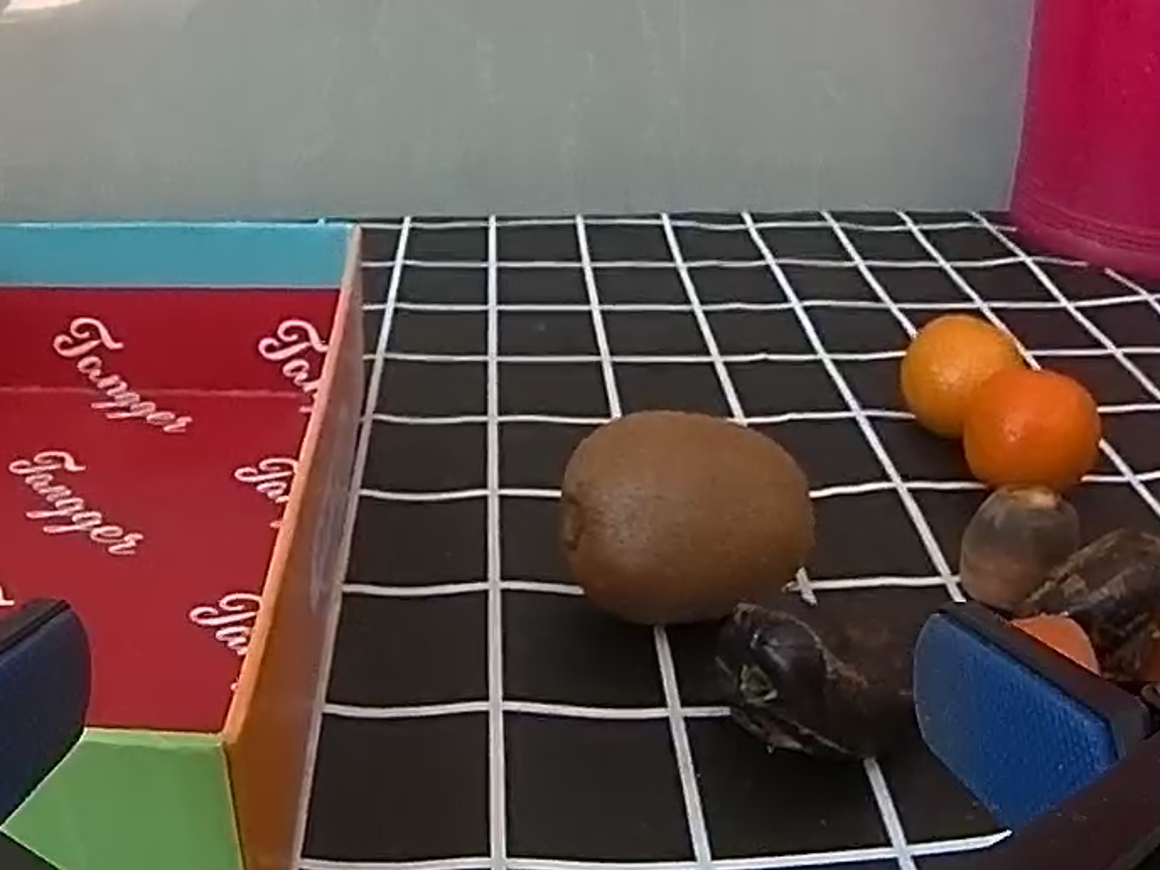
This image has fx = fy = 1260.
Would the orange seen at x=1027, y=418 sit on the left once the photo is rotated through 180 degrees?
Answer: Yes.
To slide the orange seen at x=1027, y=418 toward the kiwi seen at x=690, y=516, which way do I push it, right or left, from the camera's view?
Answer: Left.
